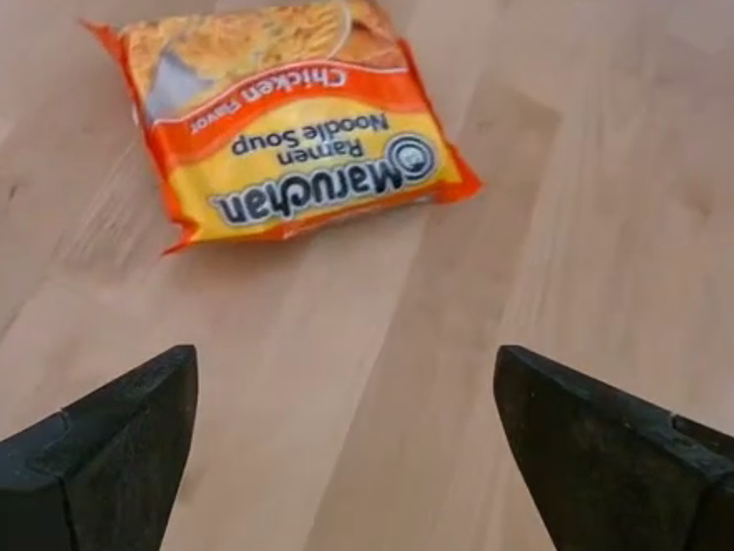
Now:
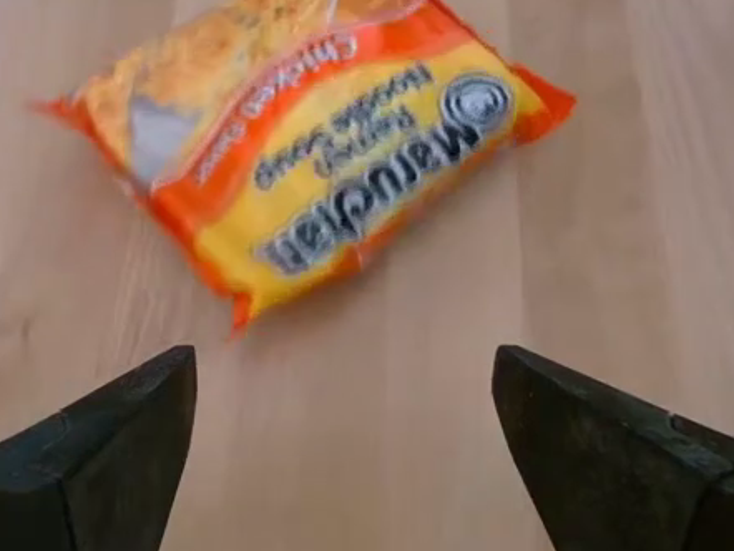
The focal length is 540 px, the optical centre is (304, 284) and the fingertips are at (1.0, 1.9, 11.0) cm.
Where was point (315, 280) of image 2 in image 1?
[247, 235]
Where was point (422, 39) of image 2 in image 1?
[393, 96]
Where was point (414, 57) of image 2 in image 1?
[381, 106]
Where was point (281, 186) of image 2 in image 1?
[249, 159]
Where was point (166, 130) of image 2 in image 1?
[182, 84]
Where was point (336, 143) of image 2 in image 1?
[300, 143]
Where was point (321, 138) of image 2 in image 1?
[291, 135]
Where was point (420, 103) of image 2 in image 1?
[372, 141]
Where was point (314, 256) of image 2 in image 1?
[253, 218]
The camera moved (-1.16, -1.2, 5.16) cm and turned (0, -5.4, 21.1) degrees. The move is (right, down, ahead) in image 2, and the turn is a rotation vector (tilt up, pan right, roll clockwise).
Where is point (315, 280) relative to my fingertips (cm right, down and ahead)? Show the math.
Same point in image 1: (247, 235)
Lens distortion: small
Corrected for the turn = (247, 235) rotated by (0, 5.4, -21.1) degrees = (283, 250)
Parallax in x = 283 − 315 = -32 px
Pixels from centre = 283 − 304 = -21 px
Depth = (focal length × move right − pixels from centre × move ahead) ÷ parallax = (540 × (-1.16) − (-21) × 5.16) ÷ (-32) = (-626.4 − (-108.36)) ÷ (-32) = -518.04 ÷ (-32) = 16.2 cm
Right of the camera = (x − centre x) × depth ÷ focal length = (315 − 304) × 16.2 ÷ 540 = 0.3 cm
Down from the camera = (y − centre y) × depth ÷ focal length = (280 − 284) × 16.2 ÷ 540 = -0.1 cm
From the fingertips = (right, down, depth) − fingertips = (0.3, -0.1, 16.2) − (1.0, 1.9, 11.0) = (-0.7, -2.0, 5.2) cm
If I closed now, would that point be between the fingertips? no
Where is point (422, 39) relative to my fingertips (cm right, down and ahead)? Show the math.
Same point in image 1: (393, 96)
Lens distortion: small
Corrected for the turn = (393, 96) rotated by (0, 5.4, -21.1) degrees = (370, 64)
Parallax in x = 370 − 422 = -52 px
Pixels from centre = 370 − 304 = 66 px
Depth = (focal length × move right − pixels from centre × move ahead) ÷ parallax = (540 × (-1.16) − 66 × 5.16) ÷ (-52) = (-626.4 − 340.56) ÷ (-52) = -966.96 ÷ (-52) = 18.6 cm
Right of the camera = (x − centre x) × depth ÷ focal length = (422 − 304) × 18.6 ÷ 540 = 4.1 cm
Down from the camera = (y − centre y) × depth ÷ focal length = (39 − 284) × 18.6 ÷ 540 = -8.4 cm
From the fingertips = (right, down, depth) − fingertips = (4.1, -8.4, 18.6) − (1.0, 1.9, 11.0) = (3.1, -10.3, 7.6) cm
If I closed now, would that point be between the fingertips? no
